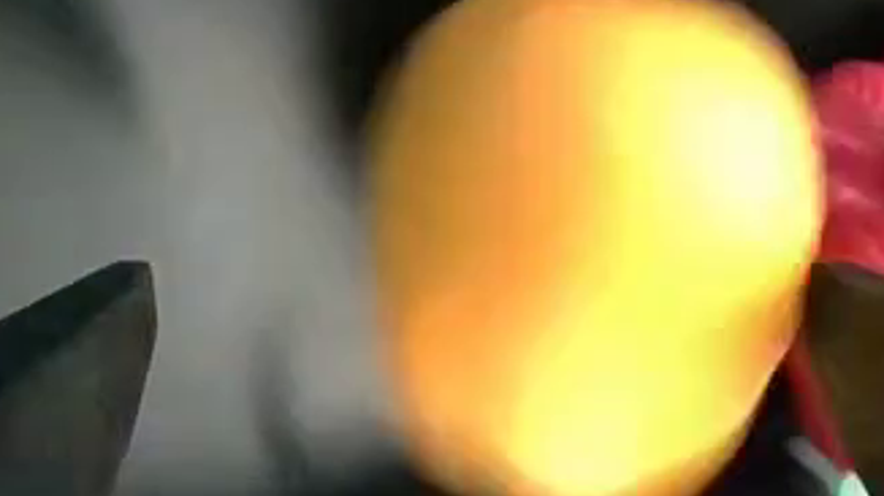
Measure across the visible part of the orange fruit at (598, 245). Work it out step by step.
Actual size ≈ 5.4 cm
Edges: (376, 262), (820, 230)
Apparent size = √((820 - 376)² + (262 - 230)²) = 445 px
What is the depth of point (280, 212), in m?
0.15
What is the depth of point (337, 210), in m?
0.15
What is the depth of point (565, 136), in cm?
9.9
